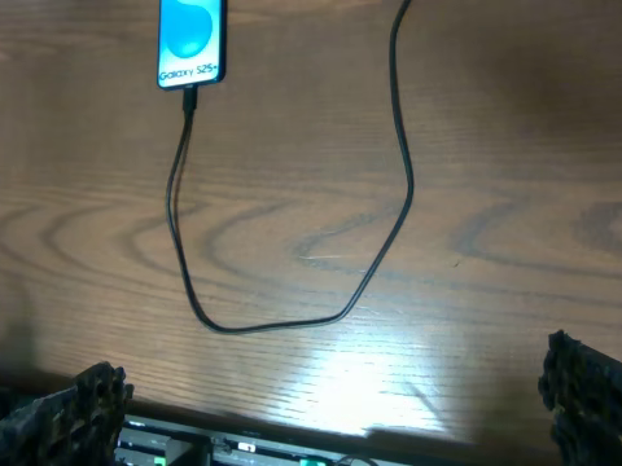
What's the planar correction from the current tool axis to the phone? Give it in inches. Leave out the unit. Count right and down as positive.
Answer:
[-5.4, -1.5]
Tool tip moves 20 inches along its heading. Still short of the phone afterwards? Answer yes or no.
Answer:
No
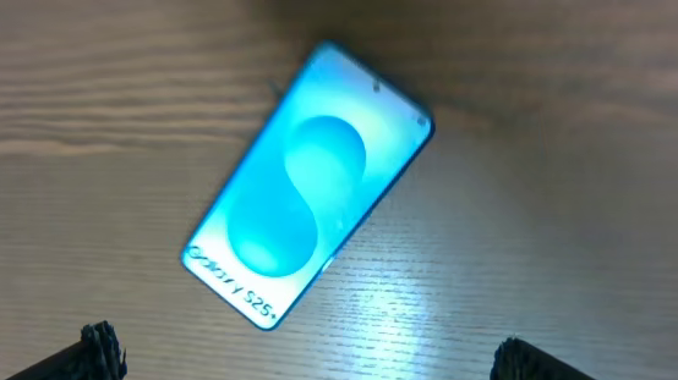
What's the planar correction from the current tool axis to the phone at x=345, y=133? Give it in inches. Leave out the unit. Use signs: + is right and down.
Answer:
[0.9, -0.8]
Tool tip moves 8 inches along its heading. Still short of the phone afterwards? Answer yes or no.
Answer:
No
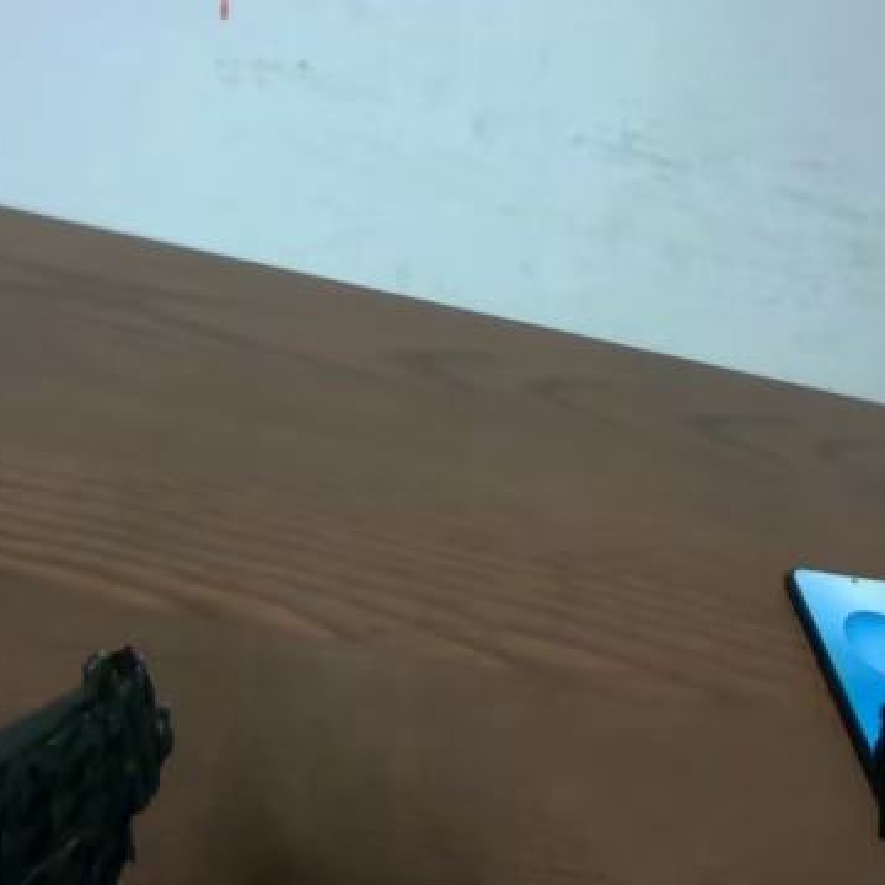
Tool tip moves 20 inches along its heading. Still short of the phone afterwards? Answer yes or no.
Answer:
No
